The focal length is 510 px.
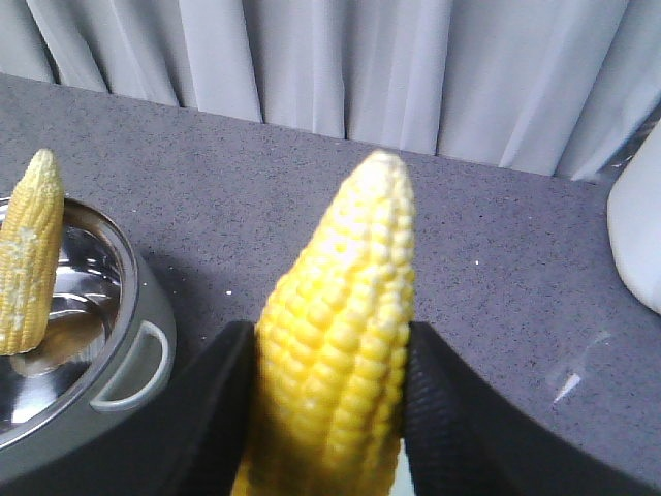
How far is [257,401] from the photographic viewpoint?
10.9cm

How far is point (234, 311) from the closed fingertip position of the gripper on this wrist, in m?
0.448

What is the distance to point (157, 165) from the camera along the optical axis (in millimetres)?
687

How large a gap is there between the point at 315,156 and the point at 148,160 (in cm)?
22.8

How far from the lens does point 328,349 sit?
0.337ft

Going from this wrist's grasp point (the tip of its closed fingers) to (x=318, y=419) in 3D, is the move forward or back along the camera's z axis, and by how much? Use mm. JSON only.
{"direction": "back", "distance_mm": 18}

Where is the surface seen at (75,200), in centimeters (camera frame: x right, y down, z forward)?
(-23.9, -3.0, 47.6)

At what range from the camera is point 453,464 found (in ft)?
0.256

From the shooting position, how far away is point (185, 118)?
0.746 metres

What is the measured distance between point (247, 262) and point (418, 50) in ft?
1.015

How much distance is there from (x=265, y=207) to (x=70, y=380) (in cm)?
28.6

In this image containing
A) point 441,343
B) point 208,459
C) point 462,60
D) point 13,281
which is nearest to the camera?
point 208,459

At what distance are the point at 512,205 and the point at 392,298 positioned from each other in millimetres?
572

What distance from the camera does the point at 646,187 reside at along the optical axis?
1.682 feet

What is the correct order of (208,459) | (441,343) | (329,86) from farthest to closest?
(329,86) > (441,343) > (208,459)

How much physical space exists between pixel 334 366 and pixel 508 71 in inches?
22.76

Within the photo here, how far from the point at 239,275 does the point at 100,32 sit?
1.372ft

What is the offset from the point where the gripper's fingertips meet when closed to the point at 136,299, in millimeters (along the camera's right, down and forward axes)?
(-159, 24, 294)

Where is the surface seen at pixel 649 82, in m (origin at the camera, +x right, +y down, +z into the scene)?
(0.337, -0.161, 0.544)

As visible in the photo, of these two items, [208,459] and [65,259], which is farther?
[65,259]

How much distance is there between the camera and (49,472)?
0.060 metres

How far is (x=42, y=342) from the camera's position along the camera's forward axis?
48.9 cm

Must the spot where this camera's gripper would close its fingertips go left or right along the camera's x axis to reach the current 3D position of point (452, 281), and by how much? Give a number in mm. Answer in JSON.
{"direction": "right", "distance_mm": 109}

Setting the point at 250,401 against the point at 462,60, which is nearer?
the point at 250,401

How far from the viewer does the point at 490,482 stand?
6.2 cm

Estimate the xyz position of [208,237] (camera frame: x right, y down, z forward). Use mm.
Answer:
(-150, 5, 614)

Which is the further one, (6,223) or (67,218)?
(67,218)
